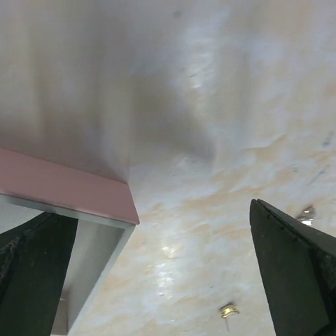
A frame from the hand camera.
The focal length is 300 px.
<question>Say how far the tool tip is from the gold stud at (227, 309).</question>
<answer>Approximately 0.143 m</answer>
